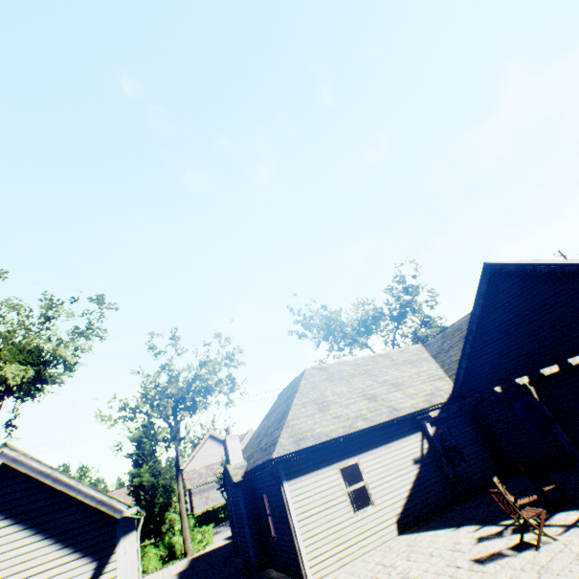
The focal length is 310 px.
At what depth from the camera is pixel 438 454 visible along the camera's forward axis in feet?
41.8

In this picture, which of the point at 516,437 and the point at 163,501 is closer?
the point at 516,437

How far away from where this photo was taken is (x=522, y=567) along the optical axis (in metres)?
6.11

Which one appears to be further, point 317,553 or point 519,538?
point 317,553

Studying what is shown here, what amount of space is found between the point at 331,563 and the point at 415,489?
424 cm

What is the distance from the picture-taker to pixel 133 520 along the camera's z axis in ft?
44.9

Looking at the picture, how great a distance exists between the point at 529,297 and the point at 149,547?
29257mm

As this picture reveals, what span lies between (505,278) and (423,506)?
31.7 feet

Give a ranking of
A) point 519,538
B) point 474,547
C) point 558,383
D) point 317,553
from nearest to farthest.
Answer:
point 519,538
point 474,547
point 317,553
point 558,383

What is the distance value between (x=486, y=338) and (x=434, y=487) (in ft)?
21.9

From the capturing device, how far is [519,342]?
1275cm

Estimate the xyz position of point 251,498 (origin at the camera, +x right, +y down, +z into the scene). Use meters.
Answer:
(-1.66, 9.06, 13.14)

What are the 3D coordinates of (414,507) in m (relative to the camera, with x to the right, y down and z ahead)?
(4.60, 8.05, 11.25)

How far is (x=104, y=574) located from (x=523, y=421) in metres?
15.4

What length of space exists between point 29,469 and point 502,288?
57.2ft

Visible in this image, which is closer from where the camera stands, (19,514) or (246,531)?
(19,514)

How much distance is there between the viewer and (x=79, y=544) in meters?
7.81

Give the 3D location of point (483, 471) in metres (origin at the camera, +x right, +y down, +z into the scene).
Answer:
(8.27, 7.79, 13.11)

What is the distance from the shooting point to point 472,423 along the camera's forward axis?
14355 millimetres

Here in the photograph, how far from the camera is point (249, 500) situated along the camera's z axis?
13.1 meters

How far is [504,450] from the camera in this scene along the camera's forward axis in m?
13.5

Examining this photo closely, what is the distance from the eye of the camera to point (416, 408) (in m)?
13.6

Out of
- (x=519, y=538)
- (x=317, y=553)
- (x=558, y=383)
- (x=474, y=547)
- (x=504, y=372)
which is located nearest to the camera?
(x=519, y=538)
